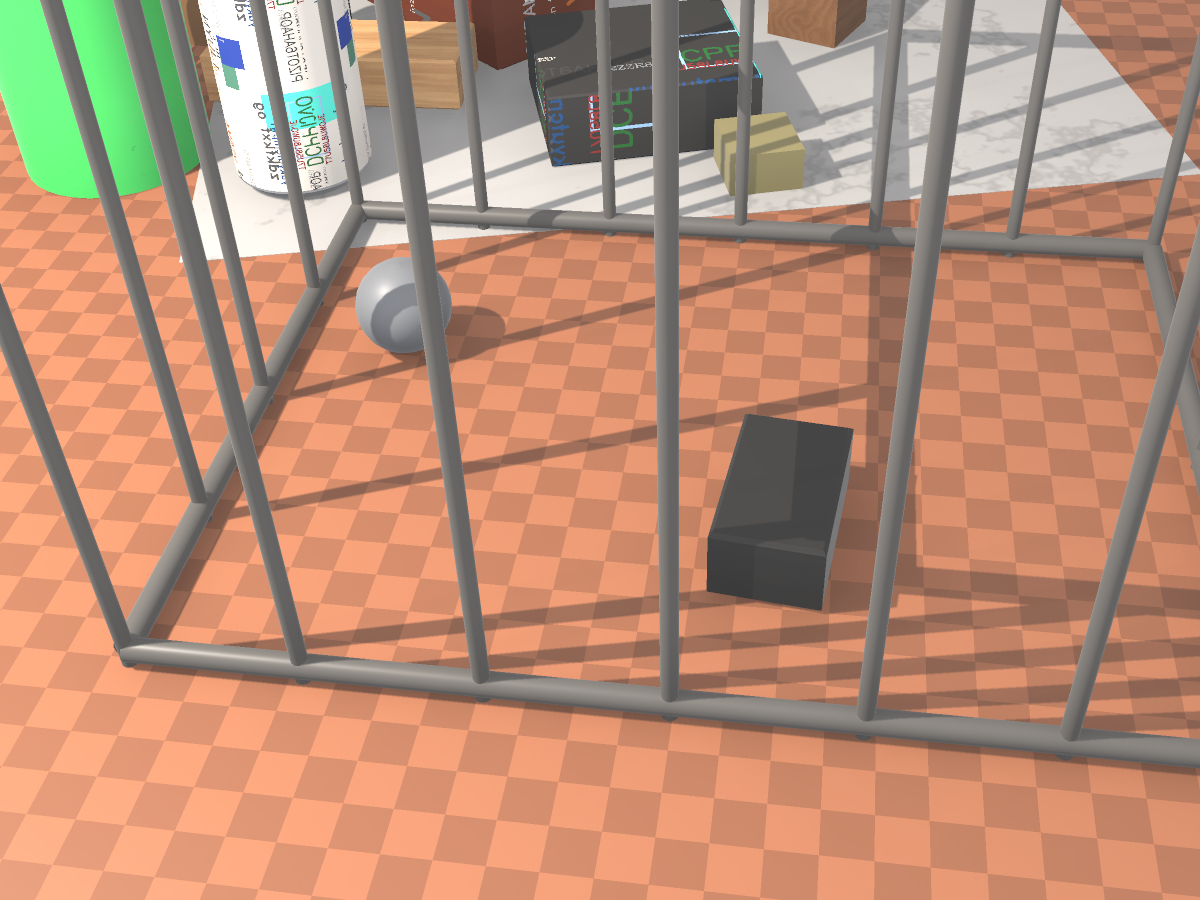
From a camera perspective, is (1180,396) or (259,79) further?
(259,79)

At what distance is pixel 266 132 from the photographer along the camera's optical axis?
1.740 feet

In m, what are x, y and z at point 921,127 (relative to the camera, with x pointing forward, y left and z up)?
(0.577, -0.129, 0.130)

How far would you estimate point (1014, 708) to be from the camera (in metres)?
0.354

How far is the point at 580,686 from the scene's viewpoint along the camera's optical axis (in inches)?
13.92

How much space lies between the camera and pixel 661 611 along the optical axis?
0.330 metres

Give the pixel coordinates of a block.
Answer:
[780, 512]

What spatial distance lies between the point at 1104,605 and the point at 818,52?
0.385m

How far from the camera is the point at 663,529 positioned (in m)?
0.312

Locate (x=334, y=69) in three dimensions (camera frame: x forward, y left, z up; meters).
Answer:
(0.496, 0.092, 0.132)

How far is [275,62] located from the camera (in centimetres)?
43.9

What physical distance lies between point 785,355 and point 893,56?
4.02 inches

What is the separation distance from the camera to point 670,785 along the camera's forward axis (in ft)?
1.116

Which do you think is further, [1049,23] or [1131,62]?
[1131,62]

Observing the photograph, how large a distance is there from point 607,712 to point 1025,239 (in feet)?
0.807

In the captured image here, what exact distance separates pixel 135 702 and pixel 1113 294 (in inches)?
13.25

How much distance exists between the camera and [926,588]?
0.385m

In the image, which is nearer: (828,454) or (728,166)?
(828,454)
